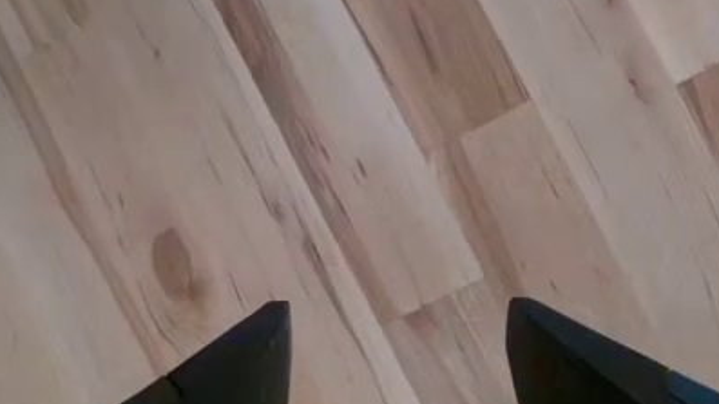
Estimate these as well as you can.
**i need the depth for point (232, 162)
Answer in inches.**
Point (232, 162) sits about 9.2 inches away.

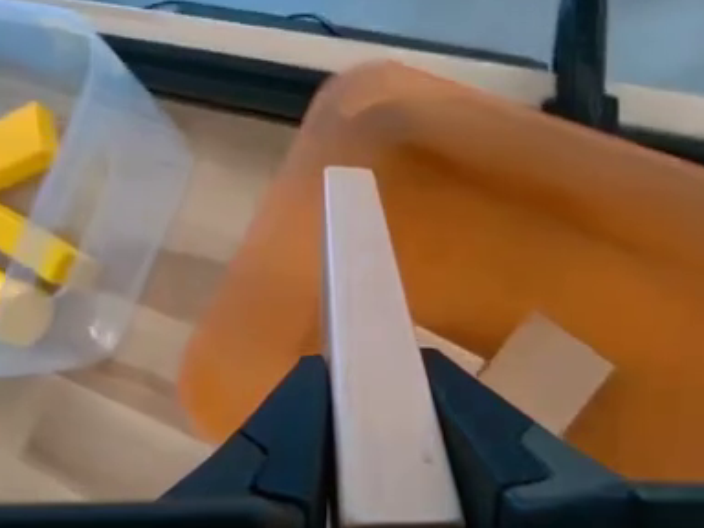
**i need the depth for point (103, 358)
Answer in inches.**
Point (103, 358) sits about 10.6 inches away.

